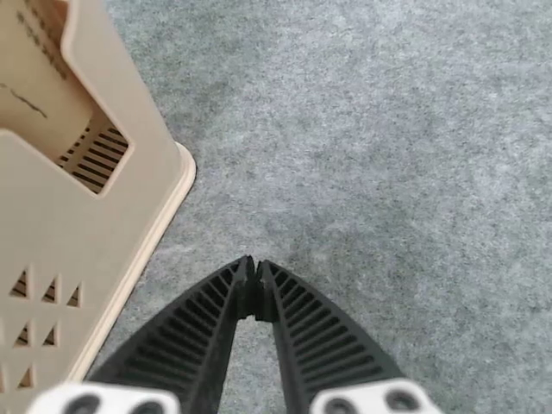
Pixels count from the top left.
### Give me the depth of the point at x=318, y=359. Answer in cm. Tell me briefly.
Somewhere near 9 cm.

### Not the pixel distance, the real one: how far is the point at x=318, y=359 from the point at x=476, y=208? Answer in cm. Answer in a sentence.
I'd say 13 cm.

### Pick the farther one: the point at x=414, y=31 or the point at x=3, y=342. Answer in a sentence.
That's the point at x=414, y=31.

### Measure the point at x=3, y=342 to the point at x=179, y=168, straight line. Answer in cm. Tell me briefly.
About 10 cm apart.

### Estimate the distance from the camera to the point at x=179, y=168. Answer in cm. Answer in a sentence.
It's 19 cm away.

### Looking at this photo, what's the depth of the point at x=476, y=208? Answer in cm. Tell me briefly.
Somewhere near 19 cm.

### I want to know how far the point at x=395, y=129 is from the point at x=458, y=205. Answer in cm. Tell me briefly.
5 cm or so.

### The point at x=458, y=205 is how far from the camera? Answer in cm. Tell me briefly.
About 19 cm.

